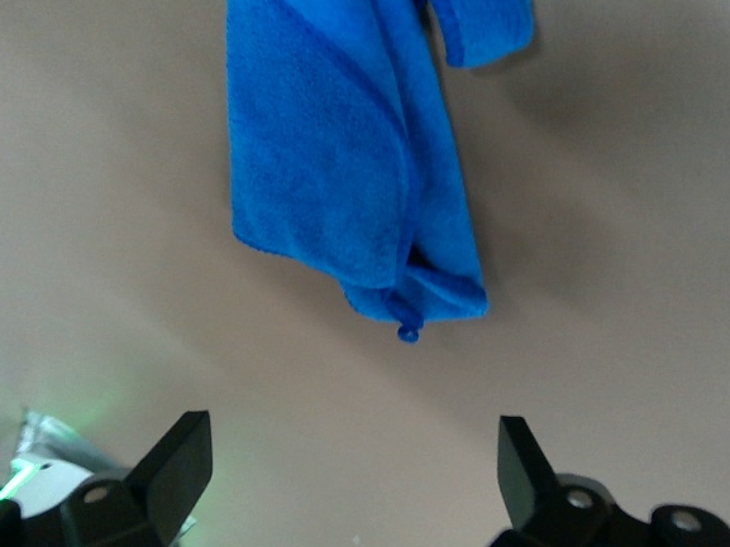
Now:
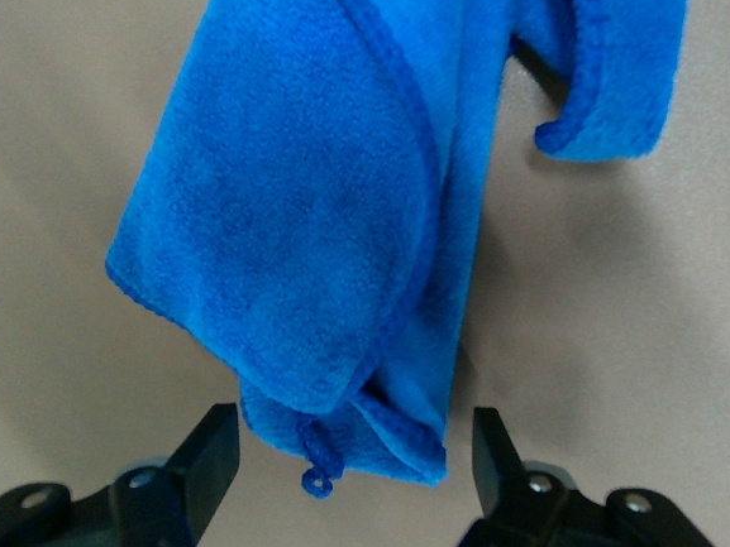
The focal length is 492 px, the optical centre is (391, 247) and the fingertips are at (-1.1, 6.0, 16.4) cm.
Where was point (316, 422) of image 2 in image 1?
[395, 295]
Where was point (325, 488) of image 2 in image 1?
[415, 336]
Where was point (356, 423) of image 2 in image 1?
[421, 288]
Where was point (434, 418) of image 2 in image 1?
[468, 269]
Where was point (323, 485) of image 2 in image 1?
[413, 335]
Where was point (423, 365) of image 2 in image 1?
[446, 235]
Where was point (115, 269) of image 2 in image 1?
[240, 234]
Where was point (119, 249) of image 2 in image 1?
[237, 220]
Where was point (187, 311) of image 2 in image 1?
[288, 245]
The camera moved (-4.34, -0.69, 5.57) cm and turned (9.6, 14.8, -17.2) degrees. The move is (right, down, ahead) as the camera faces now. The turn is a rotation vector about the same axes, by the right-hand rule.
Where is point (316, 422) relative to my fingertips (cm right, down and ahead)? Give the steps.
Same point in image 1: (395, 295)
Lens distortion: small
With the camera's turn undone = (395, 295) rotated by (-9.6, -14.8, 17.2) degrees = (236, 362)
Disparity in x = 236 - 316 = -80 px
Pixels from centre = 236 - 391 = -155 px
Depth = (focal length × move right - pixels from centre × move ahead) / disparity = (492 × (-4.34) - (-155) × 5.57) / (-80) = (-2135.28 - (-863.35)) / (-80) = -1271.93 / (-80) = 15.9 cm
Right of the camera = (x - centre x) × depth / focal length = (316 - 391) × 15.9 / 492 = -2.4 cm
Down from the camera = (y - centre y) × depth / focal length = (422 - 247) × 15.9 / 492 = 5.7 cm
Offset = (right, down, depth) - fingertips = (-2.4, 5.7, 15.9) - (-1.1, 6.0, 16.4) = (-1.3, -0.3, -0.5) cm
Is that point where the fingertips would close? yes
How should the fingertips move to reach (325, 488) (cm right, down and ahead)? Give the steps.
Same point in image 1: (415, 336)
Lens distortion: small
With the camera's turn undone = (415, 336) rotated by (-9.6, -14.8, 17.2) degrees = (243, 411)
Disparity in x = 243 - 325 = -82 px
Pixels from centre = 243 - 391 = -148 px
Depth = (focal length × move right - pixels from centre × move ahead) / disparity = (492 × (-4.34) - (-148) × 5.57) / (-82) = (-2135.28 - (-824.36)) / (-82) = -1310.92 / (-82) = 16.0 cm
Right of the camera = (x - centre x) × depth / focal length = (325 - 391) × 16.0 / 492 = -2.1 cm
Down from the camera = (y - centre y) × depth / focal length = (488 - 247) × 16.0 / 492 = 7.8 cm
Offset = (right, down, depth) - fingertips = (-2.1, 7.8, 16.0) - (-1.1, 6.0, 16.4) = (-1.0, 1.8, -0.4) cm
Is that point where the fingertips would close? no
